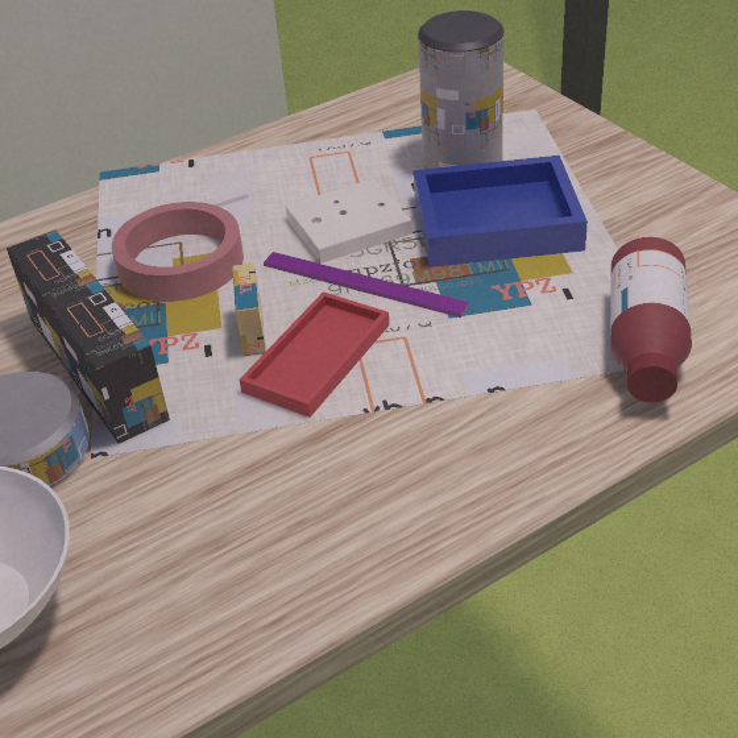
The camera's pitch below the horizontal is 41°.
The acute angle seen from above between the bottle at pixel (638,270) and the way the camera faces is 13°.
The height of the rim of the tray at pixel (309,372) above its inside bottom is 0.8 cm.
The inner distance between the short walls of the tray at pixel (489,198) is 10.0 cm.
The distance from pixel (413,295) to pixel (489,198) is 13.0 cm.
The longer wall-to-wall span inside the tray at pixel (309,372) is 9.7 cm.
